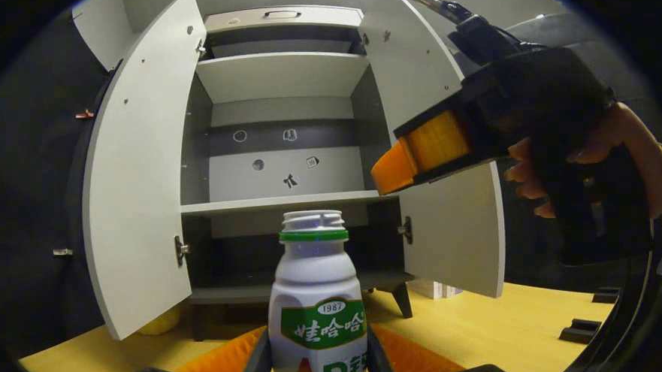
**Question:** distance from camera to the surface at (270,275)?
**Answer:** 59.3 centimeters

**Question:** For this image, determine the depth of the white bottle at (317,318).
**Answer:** 9.6 centimeters

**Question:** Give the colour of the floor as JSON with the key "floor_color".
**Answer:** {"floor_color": "yellow"}

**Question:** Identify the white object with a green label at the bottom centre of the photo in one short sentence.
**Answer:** It is a plastic drink bottle.

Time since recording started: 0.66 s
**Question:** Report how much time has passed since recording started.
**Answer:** 0.66 seconds

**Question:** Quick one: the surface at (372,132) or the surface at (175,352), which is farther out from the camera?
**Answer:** the surface at (372,132)

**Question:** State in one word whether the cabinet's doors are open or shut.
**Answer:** Open

